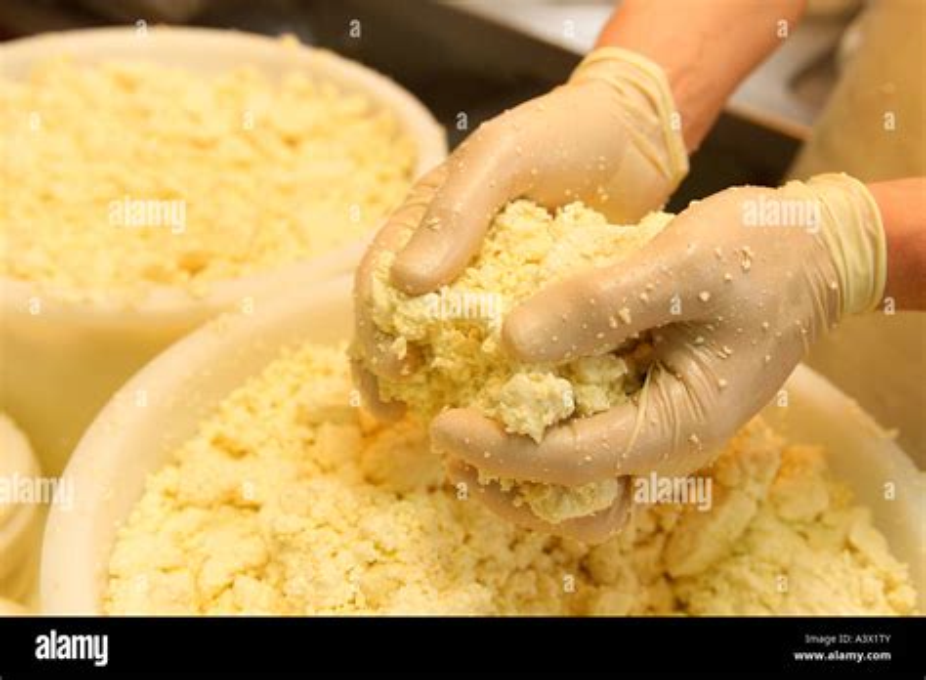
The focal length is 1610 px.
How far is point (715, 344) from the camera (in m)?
0.680
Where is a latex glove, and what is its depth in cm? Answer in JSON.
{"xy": [698, 331], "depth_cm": 67.9}
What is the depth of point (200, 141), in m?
1.012
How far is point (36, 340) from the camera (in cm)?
85.9
